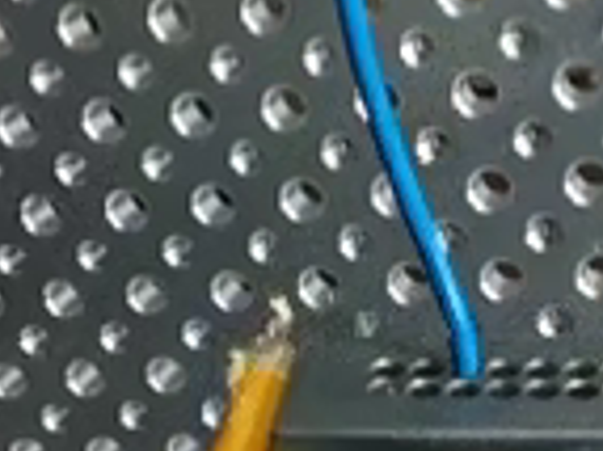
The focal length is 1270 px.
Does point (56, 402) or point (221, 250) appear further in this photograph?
point (56, 402)

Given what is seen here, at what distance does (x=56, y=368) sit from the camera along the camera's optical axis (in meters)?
0.303

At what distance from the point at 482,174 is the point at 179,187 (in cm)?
6.5

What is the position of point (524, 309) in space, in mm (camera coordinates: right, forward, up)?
(46, 259, -17)

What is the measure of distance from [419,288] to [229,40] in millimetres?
64

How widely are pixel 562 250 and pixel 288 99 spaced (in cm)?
6.4

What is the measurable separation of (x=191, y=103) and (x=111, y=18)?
0.90 inches

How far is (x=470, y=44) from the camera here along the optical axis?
242 millimetres

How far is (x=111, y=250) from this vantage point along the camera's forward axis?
28.6 cm

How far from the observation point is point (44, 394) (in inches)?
12.08

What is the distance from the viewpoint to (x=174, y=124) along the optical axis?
0.270 metres

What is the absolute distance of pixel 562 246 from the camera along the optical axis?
0.251 metres

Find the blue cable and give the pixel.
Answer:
(360,48)

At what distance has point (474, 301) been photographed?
0.860ft

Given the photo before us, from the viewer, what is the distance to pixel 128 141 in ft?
0.902

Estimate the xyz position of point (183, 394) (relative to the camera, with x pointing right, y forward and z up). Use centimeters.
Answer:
(-2.6, 29.4, -3.8)

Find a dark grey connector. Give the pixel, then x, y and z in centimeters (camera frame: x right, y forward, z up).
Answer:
(512, 419), at (1.9, 11.3, -1.8)
